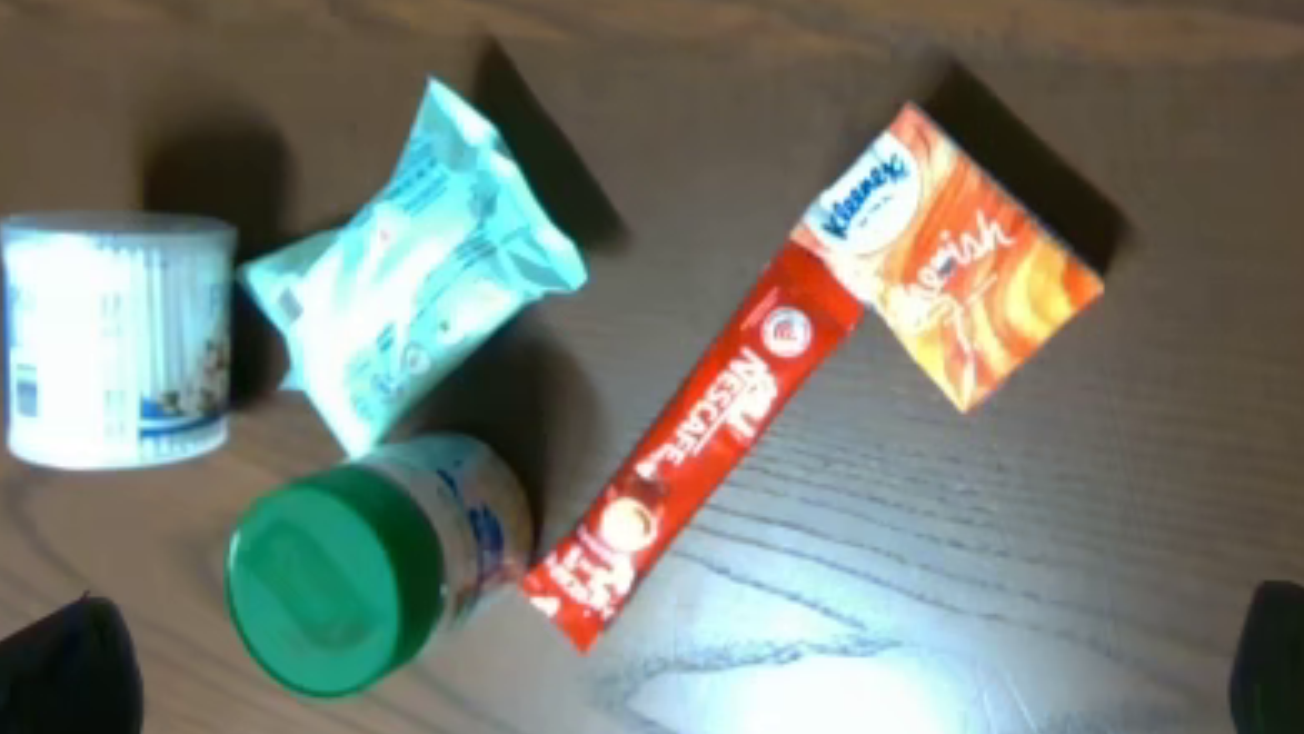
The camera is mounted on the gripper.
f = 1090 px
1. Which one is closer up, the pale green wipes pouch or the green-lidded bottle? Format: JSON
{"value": "green-lidded bottle"}
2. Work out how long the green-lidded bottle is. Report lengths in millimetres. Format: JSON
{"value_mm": 97}
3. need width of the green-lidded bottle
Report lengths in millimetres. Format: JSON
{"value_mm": 59}
